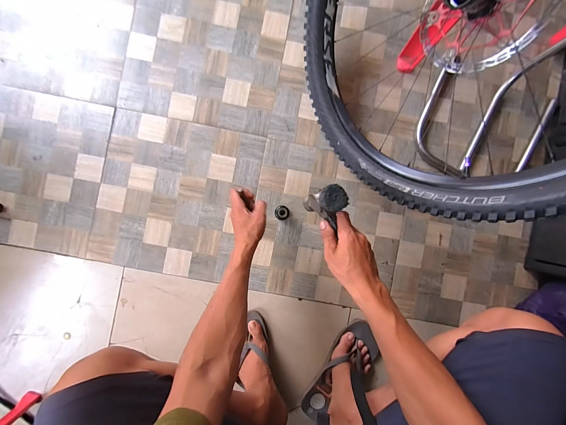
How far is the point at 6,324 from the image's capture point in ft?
2.223

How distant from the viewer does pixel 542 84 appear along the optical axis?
0.713 metres

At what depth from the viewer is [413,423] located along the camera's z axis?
0.343 m

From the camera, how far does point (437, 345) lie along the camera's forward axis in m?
0.468

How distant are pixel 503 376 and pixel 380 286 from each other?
0.194 m

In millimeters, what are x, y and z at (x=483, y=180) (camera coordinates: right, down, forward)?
(341, -55, 441)

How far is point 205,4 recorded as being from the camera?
680mm

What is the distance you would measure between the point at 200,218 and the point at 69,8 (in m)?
0.629

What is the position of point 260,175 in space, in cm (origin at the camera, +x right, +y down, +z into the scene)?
(-5.9, -9.8, 68.8)

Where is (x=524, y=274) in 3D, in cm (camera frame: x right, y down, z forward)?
(65.9, 17.0, 70.6)

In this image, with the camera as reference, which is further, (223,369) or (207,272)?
(207,272)

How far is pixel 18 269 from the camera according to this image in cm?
68.8

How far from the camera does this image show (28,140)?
26.25 inches

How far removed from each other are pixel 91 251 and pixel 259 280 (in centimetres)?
44.3

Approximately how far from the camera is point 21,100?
2.171ft

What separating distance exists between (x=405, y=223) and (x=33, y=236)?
980 mm

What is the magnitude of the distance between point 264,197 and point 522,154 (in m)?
0.709

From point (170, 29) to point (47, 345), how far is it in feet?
2.894

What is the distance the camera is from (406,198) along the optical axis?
525mm

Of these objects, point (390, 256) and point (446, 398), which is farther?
point (390, 256)
